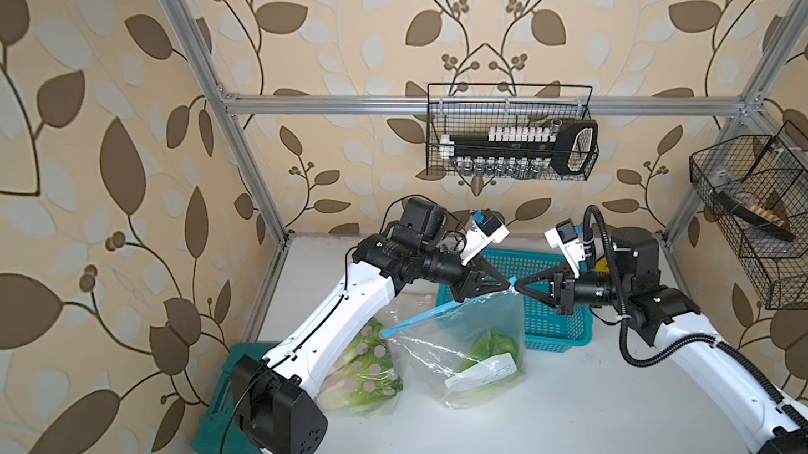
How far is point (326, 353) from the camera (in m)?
0.48
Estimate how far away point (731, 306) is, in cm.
100.5
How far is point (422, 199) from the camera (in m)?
0.60
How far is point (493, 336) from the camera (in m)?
0.84
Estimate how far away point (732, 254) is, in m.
0.77
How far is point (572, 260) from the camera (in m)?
0.67
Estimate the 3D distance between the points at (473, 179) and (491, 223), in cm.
50.9
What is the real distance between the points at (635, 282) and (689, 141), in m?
0.62
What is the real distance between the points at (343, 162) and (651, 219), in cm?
90.5
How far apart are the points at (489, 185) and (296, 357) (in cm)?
79.8
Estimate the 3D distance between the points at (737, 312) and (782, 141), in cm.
40.1
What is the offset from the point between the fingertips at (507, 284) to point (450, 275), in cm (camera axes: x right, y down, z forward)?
-10.1, -1.4, -6.2
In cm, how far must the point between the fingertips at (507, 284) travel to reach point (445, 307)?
12.4
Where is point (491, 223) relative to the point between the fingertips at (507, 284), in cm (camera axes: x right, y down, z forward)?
-3.7, -9.6, -8.0
